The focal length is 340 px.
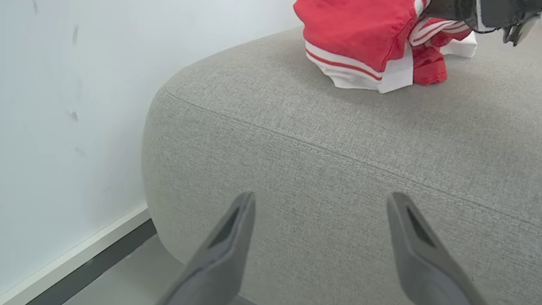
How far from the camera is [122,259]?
55.6 cm

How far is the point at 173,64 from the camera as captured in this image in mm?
562

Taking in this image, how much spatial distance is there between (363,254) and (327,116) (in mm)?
128

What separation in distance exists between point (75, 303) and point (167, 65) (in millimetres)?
378

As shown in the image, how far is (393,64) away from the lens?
300mm

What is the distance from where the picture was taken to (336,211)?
0.274 metres

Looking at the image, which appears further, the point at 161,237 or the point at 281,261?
the point at 161,237

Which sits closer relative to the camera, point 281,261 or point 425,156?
point 425,156

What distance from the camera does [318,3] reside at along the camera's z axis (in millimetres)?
314

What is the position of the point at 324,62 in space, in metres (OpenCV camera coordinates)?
(0.051, -0.084, 0.316)

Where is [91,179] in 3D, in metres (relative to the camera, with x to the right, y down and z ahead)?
(-0.249, 0.039, 0.495)

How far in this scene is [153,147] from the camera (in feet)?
1.238

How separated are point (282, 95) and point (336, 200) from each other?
118 millimetres

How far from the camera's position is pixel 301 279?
1.029 feet

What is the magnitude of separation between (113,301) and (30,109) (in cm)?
28.3

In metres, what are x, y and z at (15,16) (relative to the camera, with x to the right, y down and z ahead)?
(-0.258, -0.137, 0.378)

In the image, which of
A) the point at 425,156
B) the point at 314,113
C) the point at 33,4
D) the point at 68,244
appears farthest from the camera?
the point at 68,244

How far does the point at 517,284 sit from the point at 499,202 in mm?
63

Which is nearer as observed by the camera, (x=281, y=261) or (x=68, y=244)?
(x=281, y=261)

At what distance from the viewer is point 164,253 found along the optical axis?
57.2 cm

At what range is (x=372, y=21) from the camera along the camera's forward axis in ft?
0.887

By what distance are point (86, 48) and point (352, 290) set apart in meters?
0.422

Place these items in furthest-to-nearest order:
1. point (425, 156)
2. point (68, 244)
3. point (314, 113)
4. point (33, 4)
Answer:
point (68, 244) > point (33, 4) > point (314, 113) > point (425, 156)
